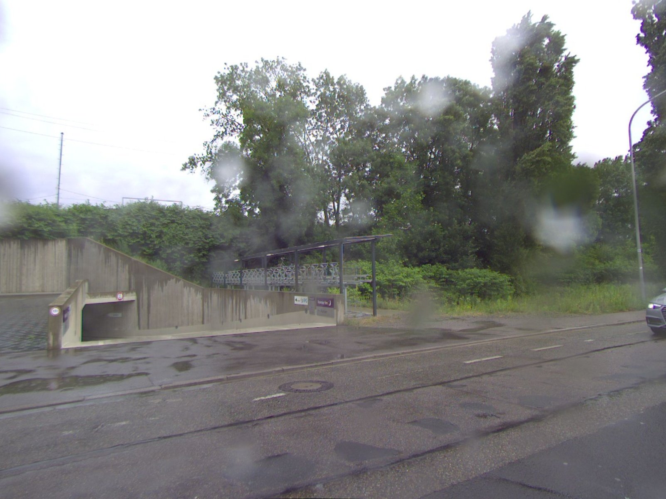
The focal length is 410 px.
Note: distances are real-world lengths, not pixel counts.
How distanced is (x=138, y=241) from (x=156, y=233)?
1.62 m

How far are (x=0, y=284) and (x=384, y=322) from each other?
103ft

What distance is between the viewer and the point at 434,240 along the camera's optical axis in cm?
3895

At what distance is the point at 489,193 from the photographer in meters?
46.5

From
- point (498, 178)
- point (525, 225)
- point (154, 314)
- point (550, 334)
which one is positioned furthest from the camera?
point (498, 178)

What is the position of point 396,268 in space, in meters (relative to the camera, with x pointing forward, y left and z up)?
(30.00, -4.59, -1.31)

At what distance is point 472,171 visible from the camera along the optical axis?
50184mm

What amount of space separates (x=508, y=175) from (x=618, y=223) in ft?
143

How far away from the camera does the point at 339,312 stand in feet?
44.9

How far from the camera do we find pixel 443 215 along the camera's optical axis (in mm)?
40376

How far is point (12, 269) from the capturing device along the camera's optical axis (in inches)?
1193

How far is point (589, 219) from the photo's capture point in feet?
188

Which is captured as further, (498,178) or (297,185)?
(498,178)

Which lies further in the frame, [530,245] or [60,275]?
[530,245]

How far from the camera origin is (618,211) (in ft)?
235

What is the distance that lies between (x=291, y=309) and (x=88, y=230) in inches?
1105

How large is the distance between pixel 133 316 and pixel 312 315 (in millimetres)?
21021

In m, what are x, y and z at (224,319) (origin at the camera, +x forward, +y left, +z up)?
(25.38, 6.84, -4.23)

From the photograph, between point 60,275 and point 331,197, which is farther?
point 331,197

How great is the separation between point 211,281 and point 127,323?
7.59 metres

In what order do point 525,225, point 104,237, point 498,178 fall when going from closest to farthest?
point 104,237 < point 525,225 < point 498,178

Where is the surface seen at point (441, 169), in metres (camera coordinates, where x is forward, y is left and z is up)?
(47.85, -12.46, 8.84)

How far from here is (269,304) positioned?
61.2 ft
